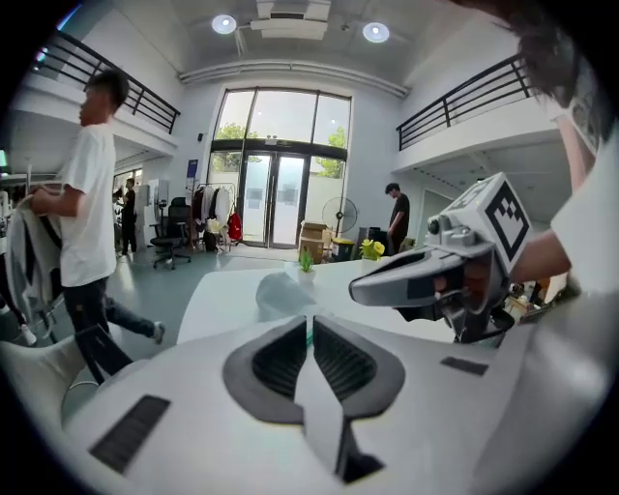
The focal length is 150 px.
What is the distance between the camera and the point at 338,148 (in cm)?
322.1

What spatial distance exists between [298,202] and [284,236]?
913 millimetres

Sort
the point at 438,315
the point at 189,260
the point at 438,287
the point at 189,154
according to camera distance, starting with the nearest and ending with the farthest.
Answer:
the point at 438,287, the point at 438,315, the point at 189,260, the point at 189,154

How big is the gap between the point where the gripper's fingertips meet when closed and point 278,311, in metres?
0.207

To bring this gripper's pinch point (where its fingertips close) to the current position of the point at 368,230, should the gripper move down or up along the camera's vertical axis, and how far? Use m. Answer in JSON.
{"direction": "up", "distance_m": 0.342}

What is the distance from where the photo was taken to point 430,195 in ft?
11.173

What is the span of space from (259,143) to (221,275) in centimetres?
375.5

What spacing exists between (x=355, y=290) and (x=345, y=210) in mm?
3317

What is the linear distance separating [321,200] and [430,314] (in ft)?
11.747

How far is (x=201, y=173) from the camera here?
2.811 meters

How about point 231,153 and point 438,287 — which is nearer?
point 438,287

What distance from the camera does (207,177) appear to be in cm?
308.5

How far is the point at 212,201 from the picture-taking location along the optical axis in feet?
9.136

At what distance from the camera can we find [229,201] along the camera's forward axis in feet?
9.961

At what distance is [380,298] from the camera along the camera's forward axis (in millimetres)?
117

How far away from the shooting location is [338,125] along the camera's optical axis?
309.1cm

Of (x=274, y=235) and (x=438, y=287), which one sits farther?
(x=274, y=235)

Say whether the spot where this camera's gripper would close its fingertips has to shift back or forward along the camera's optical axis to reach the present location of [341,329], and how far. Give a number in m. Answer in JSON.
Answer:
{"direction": "back", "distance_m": 0.031}

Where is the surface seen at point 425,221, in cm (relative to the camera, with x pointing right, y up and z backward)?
(333.5, 66.7, -354.9)

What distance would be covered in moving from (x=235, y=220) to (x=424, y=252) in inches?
138.61

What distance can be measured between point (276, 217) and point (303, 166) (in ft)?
4.619

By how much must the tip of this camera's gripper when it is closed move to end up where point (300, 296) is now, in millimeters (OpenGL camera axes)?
(-31, -71, -228)

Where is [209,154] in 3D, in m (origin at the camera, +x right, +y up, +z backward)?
(-2.560, 2.313, -2.905)

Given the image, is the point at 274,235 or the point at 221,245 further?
the point at 274,235

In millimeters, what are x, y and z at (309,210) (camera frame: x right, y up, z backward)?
(-26, 856, -3530)

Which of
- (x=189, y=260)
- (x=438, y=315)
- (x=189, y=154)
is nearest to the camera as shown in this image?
(x=438, y=315)

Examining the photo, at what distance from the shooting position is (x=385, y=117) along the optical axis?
9.299 feet
